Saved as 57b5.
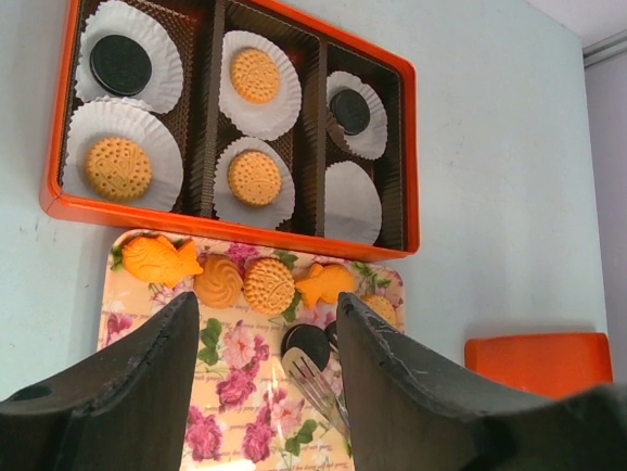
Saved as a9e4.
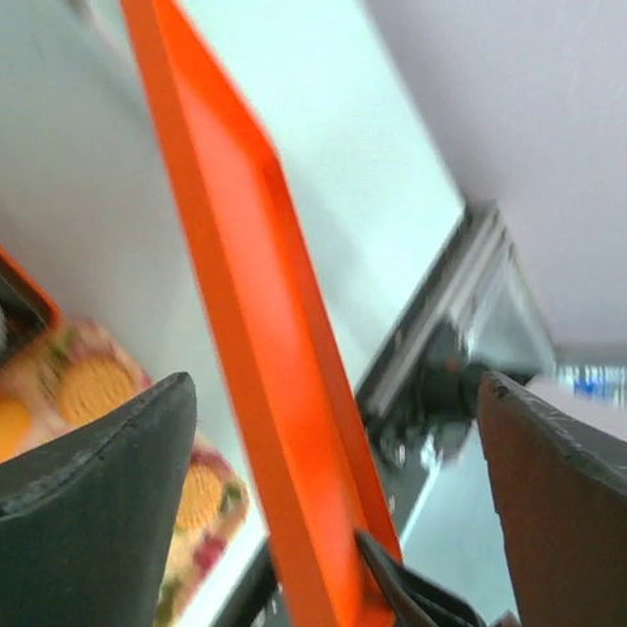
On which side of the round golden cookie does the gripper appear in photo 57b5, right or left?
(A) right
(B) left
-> (A) right
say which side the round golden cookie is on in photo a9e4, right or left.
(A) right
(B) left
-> (B) left
